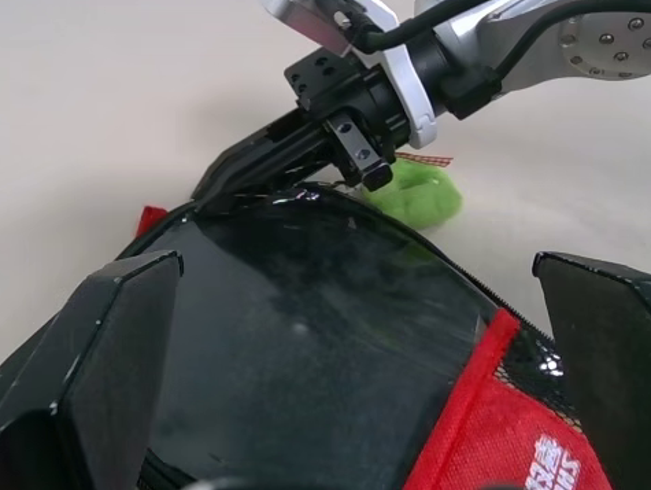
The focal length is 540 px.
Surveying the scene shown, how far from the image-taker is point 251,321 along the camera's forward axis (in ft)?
0.767

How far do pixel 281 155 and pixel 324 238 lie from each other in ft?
0.154

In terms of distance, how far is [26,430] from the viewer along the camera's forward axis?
2.29 inches

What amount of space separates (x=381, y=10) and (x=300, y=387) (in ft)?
0.499

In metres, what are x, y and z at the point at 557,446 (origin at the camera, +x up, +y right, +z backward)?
(-0.073, 0.084, -0.200)

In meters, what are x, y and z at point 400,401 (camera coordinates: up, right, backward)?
(-0.062, 0.030, -0.217)

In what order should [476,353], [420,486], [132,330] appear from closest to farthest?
1. [132,330]
2. [420,486]
3. [476,353]

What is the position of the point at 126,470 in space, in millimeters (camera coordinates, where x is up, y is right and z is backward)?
(-31, -27, -75)

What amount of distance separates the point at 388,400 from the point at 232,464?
0.212ft

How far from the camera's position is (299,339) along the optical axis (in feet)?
0.762

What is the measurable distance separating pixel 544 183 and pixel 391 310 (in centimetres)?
17.4

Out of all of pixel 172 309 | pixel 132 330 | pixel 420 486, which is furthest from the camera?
pixel 420 486

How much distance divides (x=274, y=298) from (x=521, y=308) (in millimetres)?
125

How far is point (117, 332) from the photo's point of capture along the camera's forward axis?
2.83 inches

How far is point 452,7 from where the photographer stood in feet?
0.640

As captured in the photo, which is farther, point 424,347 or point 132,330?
point 424,347

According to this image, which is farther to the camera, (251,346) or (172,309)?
(251,346)

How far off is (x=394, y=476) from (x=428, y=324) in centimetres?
7.1

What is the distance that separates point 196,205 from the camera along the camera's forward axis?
0.878 ft

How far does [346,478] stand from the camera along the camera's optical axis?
0.194 meters

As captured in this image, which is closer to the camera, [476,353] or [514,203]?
[476,353]

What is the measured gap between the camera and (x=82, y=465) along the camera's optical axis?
63 millimetres

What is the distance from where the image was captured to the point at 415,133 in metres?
0.239
